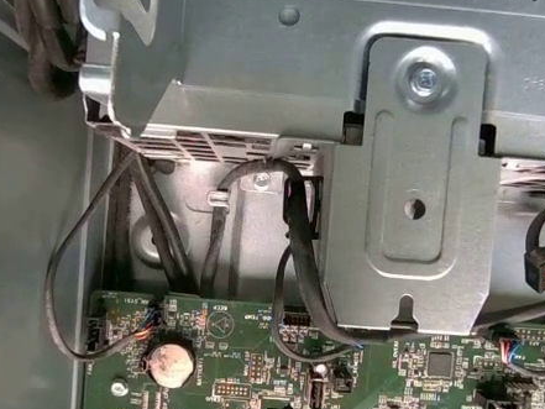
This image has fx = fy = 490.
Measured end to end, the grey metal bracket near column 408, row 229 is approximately 8 centimeters.
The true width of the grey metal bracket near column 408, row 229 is 5 centimeters.
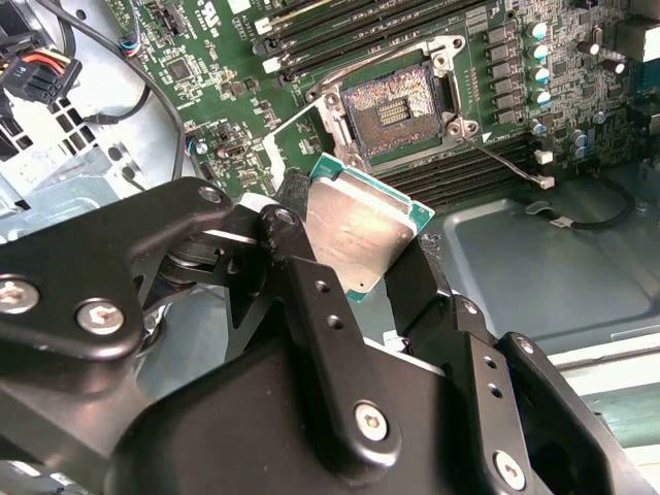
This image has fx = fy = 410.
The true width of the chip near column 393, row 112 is 6 centimeters.
